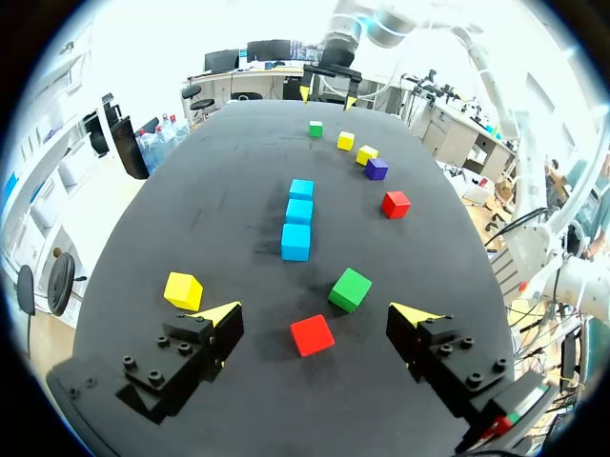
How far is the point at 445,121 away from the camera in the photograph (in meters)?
1.396

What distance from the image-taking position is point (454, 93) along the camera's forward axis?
137.4 cm

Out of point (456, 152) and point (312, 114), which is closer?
point (312, 114)

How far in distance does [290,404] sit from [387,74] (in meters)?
3.166

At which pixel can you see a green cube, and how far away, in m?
[349,288], 0.185 m

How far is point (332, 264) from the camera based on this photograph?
233mm

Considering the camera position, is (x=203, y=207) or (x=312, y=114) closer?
(x=203, y=207)

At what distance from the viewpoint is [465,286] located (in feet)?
0.739

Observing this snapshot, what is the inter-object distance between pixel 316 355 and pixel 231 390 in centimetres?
9.3

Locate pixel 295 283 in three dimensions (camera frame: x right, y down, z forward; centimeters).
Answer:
(-2.0, 5.5, 21.4)

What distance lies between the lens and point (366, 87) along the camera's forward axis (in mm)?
2266

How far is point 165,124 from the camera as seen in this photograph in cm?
132.2

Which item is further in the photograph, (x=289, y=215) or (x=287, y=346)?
(x=289, y=215)

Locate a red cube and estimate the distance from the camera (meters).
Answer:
(313, 334), 0.154 meters

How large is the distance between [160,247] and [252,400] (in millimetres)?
223

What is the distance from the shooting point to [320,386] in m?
0.147

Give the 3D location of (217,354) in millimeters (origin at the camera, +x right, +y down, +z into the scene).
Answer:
(-40, 51, 66)

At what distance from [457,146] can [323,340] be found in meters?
2.165

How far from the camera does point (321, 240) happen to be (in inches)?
9.99
